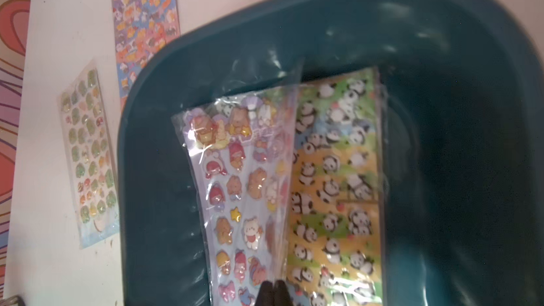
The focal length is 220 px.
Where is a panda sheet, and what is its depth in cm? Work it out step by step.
Position in the image: (334, 258)
Edges: (289, 217), (382, 216)
Apparent span = √((382 - 289)² + (217 - 216)²) = 93 px
Actual span ≈ 4.9 cm
Depth = focal length · actual span / apparent span = 220 · 4.9 / 93 = 11.6 cm
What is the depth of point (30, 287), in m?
0.35
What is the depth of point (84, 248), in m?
0.28
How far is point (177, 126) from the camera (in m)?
0.14
